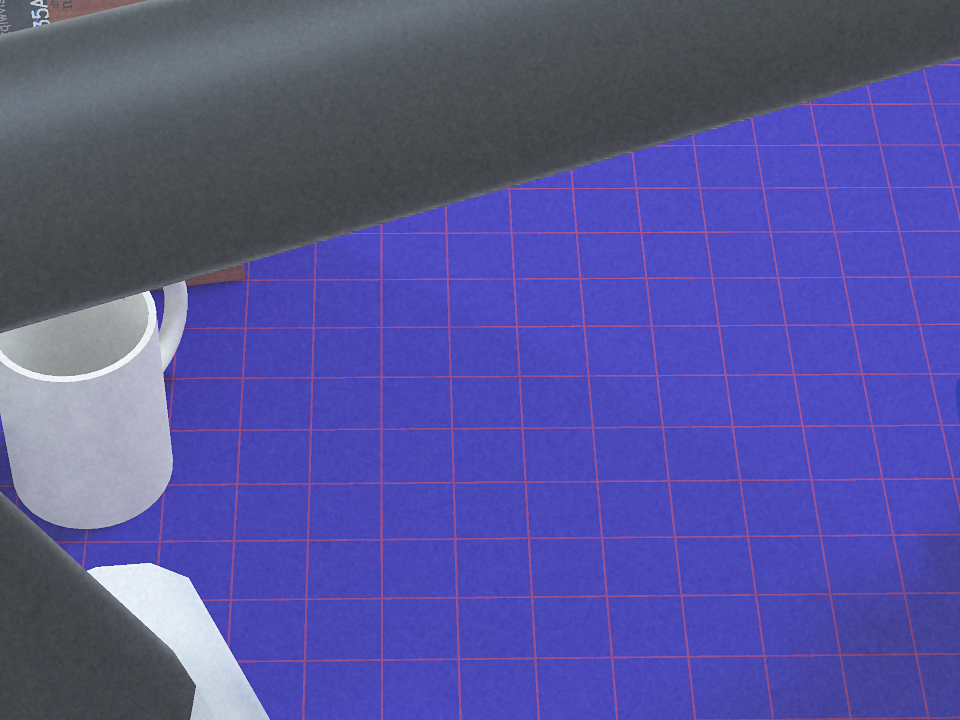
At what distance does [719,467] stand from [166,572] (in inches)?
12.19

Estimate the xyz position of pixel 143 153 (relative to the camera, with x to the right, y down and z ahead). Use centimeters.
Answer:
(-8.0, -4.9, 55.6)

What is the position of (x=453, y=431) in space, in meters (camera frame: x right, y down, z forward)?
(-0.012, 0.032, 1.031)

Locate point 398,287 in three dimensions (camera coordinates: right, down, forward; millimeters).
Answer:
(-38, -34, 1091)

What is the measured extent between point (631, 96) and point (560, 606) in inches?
15.39

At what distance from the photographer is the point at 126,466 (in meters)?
0.969

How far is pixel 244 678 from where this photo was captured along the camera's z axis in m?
0.777

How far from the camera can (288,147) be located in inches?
22.47

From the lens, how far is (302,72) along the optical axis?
1.877 ft

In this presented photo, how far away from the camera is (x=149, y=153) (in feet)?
1.825

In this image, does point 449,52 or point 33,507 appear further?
point 33,507

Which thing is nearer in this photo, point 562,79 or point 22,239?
point 22,239

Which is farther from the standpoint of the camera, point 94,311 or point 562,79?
point 94,311

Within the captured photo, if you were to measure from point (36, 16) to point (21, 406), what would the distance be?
16.1cm

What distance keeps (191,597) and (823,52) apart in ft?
0.973

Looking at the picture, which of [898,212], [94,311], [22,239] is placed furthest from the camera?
[898,212]

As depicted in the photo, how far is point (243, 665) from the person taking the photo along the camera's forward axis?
3.091ft

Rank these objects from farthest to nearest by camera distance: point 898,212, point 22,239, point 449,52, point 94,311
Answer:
point 898,212
point 94,311
point 449,52
point 22,239

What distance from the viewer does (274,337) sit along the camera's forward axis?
1067 millimetres

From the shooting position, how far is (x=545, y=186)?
3.743ft

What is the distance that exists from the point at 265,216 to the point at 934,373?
1.806 ft

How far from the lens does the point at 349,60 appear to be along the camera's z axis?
0.577 m

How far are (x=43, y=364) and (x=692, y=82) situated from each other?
0.455 metres
